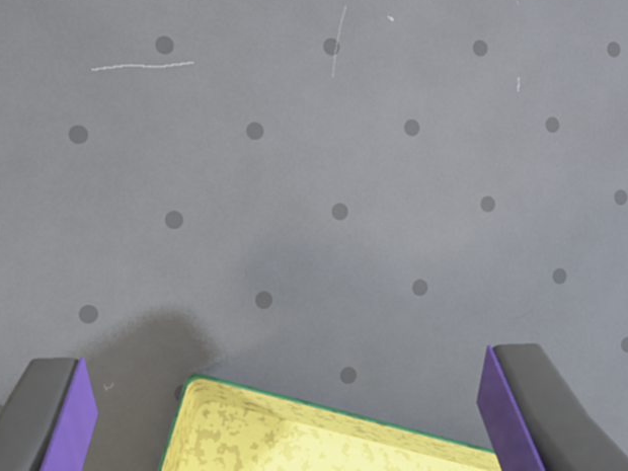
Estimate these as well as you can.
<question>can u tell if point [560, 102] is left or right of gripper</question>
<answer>right</answer>
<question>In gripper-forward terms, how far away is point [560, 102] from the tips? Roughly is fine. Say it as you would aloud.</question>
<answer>nine centimetres</answer>
